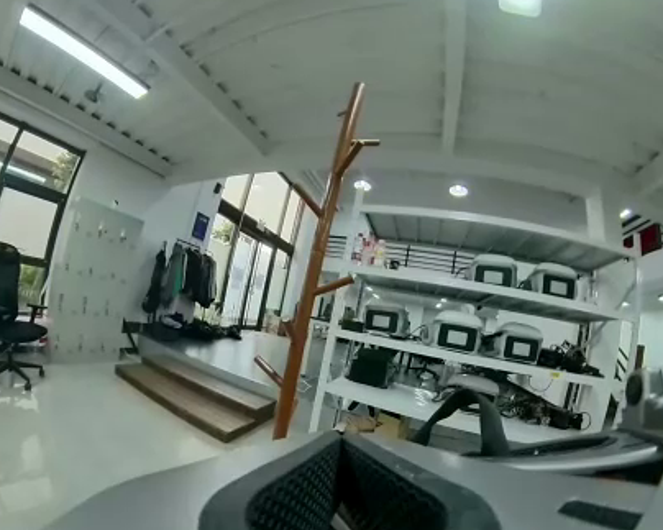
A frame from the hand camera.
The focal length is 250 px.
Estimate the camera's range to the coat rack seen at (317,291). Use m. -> around 0.51 metres
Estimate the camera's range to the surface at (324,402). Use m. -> around 1.94 metres
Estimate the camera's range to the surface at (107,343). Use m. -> around 2.29 metres
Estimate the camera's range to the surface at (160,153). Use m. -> around 3.10 metres
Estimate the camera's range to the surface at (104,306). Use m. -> around 2.29 metres
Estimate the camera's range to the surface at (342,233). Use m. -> around 7.97 metres
